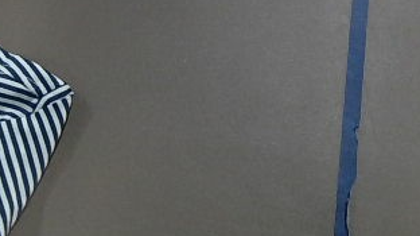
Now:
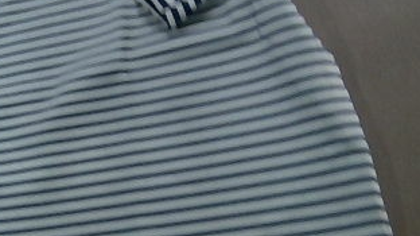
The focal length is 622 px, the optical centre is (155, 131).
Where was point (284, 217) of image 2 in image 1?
out of view
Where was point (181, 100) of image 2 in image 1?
out of view
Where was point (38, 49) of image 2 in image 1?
out of view
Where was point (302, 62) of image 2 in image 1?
out of view
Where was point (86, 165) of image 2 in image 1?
out of view
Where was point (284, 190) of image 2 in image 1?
out of view
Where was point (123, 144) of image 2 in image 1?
out of view
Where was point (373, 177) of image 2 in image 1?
out of view
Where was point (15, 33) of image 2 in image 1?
out of view
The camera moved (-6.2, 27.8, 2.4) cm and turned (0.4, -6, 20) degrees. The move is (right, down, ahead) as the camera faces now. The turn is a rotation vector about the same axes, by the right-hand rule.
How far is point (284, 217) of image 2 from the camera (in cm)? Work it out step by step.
Same point in image 1: out of view, so can't triangulate
Estimated depth ≈ 27.9 cm
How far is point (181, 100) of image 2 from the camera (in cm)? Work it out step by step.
Same point in image 1: out of view, so can't triangulate
Estimated depth ≈ 31.0 cm
